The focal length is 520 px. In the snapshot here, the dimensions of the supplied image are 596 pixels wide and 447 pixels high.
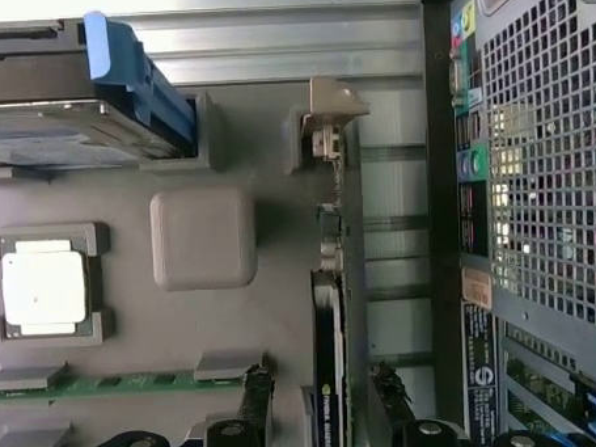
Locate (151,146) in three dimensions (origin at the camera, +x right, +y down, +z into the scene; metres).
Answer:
(-0.060, -0.031, 0.211)

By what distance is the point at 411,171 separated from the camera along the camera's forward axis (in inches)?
11.56

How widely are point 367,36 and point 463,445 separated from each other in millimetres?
240

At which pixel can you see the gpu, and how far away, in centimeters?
(328,346), 21.4 centimeters

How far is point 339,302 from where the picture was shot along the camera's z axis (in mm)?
214

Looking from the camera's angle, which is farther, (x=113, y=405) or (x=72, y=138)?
(x=113, y=405)

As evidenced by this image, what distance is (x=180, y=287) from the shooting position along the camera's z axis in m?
0.147

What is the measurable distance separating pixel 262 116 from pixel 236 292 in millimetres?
99

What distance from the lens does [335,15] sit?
28.9cm

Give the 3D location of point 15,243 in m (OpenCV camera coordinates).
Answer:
(-0.149, 0.010, 0.270)

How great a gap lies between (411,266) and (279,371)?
9.6cm

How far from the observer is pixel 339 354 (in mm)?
214

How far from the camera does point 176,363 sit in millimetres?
287

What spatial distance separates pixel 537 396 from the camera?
226 mm

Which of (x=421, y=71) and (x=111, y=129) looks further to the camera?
(x=421, y=71)

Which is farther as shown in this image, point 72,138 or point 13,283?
point 13,283

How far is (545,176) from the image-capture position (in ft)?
0.614

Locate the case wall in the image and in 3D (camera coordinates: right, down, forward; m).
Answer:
[563,174], at (0.091, -0.017, 0.175)
